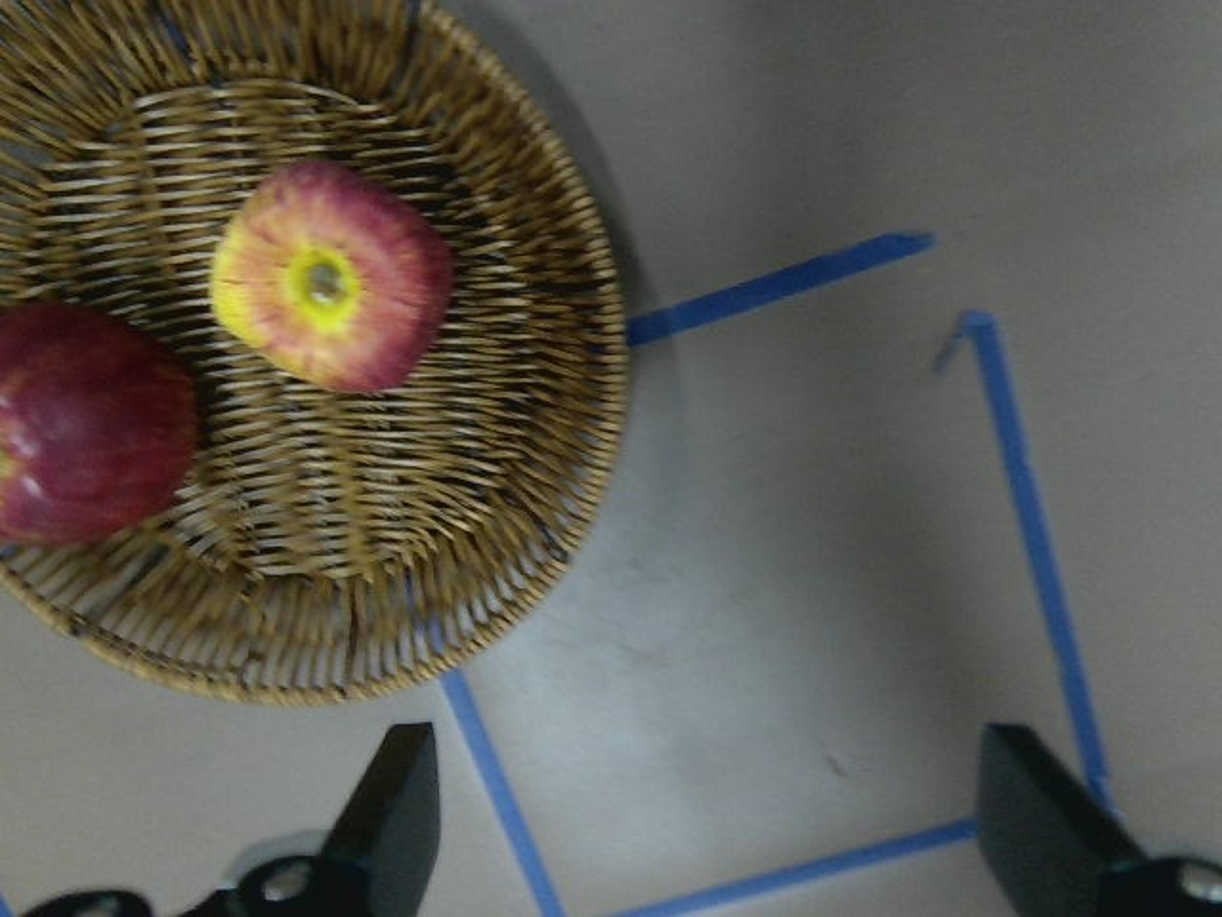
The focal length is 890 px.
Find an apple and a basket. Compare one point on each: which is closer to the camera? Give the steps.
Apple: pixel (333, 276), depth ≈ 25.7 cm
Basket: pixel (350, 543), depth ≈ 34.1 cm
Comparison: 25.7 < 34.1
Answer: apple
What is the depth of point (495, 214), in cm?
30.7
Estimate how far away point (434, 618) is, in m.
0.324
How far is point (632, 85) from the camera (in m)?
0.304
